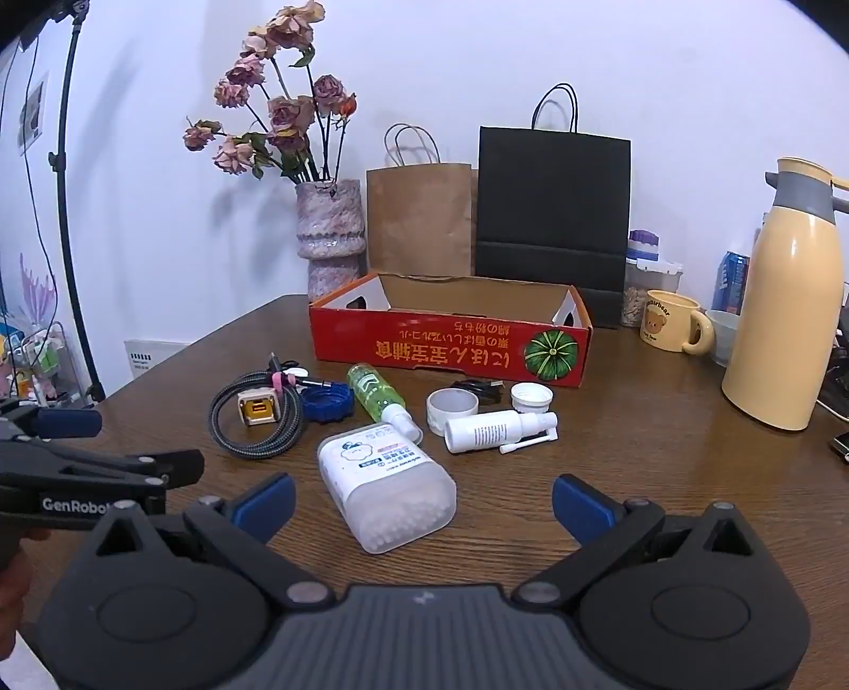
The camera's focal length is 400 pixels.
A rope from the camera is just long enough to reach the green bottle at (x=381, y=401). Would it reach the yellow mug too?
no
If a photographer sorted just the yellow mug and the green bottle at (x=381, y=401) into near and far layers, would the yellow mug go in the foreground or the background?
the background
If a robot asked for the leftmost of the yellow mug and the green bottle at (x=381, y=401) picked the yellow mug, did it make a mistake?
yes
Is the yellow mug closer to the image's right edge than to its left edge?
yes
